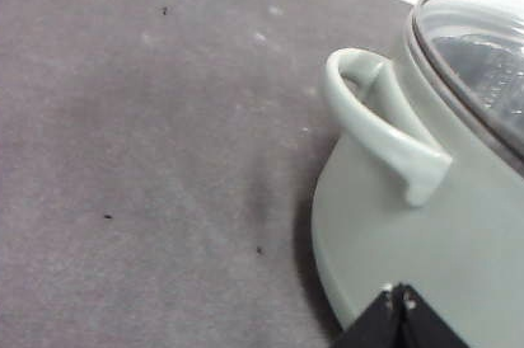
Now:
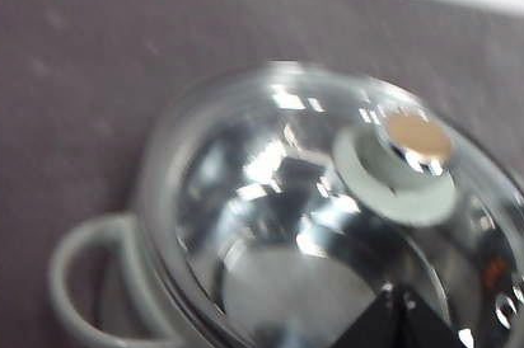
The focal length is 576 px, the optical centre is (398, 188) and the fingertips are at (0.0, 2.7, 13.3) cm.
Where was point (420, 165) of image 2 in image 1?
out of view
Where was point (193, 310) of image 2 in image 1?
[471, 111]
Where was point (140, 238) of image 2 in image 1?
[408, 63]
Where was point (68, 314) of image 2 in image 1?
[347, 98]
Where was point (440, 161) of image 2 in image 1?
out of view
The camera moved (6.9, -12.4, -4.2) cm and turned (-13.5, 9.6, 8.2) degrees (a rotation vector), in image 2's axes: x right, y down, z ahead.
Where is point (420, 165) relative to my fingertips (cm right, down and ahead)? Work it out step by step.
Same point in image 1: out of view, so can't triangulate
Depth by eye ≈ 27.8 cm
Right of the camera = (x − centre x) × depth / focal length = (420 − 398) × 27.8 / 576 = 1.1 cm
Down from the camera = (y − centre y) × depth / focal length = (165 − 188) × 27.8 / 576 = -1.1 cm
Offset = (right, down, depth) − fingertips = (1.1, -1.1, 27.8) − (0.0, 2.7, 13.3) = (1.1, -3.8, 14.5) cm
Is that point where the fingertips would close? no
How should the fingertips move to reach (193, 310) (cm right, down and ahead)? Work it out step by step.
Same point in image 1: (471, 111)
Lens distortion: small
With the camera's turn undone = (471, 111) rotated by (13.5, -9.6, -8.2) degrees = (353, -37)
Shift in y = -37 − 310 = -347 px
Pixels from centre = -37 − 188 = -225 px
Depth = (focal length × move down − pixels from centre × move ahead) / shift = (576 × (-12.4) − (-225) × (-4.2)) / (-347) = (-7142.4 − 945) / (-347) = -8087.4 / (-347) = 23.3 cm
Right of the camera = (x − centre x) × depth / focal length = (193 − 398) × 23.3 / 576 = -8.3 cm
Down from the camera = (y − centre y) × depth / focal length = (310 − 188) × 23.3 / 576 = 4.9 cm
Offset = (right, down, depth) − fingertips = (-8.3, 4.9, 23.3) − (0.0, 2.7, 13.3) = (-8.3, 2.2, 10.0) cm
Is that point where the fingertips would close? no
